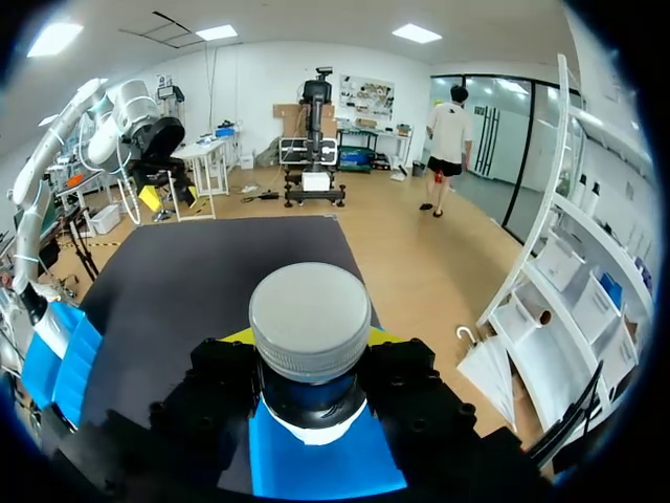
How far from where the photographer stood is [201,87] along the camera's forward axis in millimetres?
2806

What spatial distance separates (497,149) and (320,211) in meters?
2.93

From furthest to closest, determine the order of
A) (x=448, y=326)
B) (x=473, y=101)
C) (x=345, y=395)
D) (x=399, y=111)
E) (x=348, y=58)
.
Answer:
(x=399, y=111) → (x=348, y=58) → (x=473, y=101) → (x=448, y=326) → (x=345, y=395)

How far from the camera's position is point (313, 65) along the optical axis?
299.7 centimetres

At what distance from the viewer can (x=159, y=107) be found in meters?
2.47

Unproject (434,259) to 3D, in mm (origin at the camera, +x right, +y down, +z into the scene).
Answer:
(996, 124, 1793)

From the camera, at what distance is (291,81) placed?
311.2 centimetres

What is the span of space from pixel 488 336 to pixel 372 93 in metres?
4.27

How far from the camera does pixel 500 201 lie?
2.49 m

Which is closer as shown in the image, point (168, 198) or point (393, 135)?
point (168, 198)

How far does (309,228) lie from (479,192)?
3.60m

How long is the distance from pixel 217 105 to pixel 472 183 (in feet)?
15.47

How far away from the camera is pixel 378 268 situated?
5.501ft

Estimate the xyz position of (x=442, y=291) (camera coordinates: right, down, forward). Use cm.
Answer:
(90.1, 35.0, 147.7)

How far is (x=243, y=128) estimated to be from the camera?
341.8 centimetres

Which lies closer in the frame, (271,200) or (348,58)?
(271,200)

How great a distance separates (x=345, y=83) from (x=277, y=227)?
4.04 m

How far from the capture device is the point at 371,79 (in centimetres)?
327.9

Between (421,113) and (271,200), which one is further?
(421,113)

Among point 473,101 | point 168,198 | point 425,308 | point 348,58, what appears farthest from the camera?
point 348,58

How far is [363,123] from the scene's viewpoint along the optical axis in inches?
146.18

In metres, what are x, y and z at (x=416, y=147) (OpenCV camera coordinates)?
(2.022, -2.132, 4.174)

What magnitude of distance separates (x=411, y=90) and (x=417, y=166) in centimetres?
170.7
